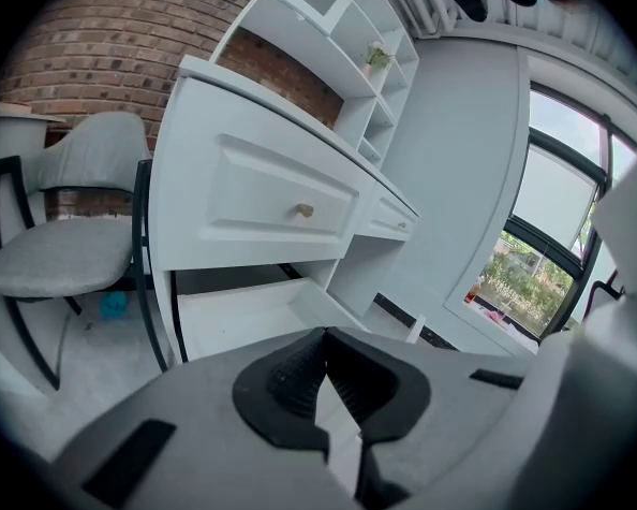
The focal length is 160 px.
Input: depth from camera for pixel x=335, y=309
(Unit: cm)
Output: 42.1
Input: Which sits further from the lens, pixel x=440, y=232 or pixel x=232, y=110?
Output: pixel x=440, y=232
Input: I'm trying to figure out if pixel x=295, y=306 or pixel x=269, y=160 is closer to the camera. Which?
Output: pixel x=269, y=160
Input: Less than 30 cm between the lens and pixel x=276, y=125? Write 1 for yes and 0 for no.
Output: 1
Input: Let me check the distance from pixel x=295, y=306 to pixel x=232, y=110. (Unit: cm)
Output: 46.9
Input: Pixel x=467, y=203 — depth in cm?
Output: 80.8
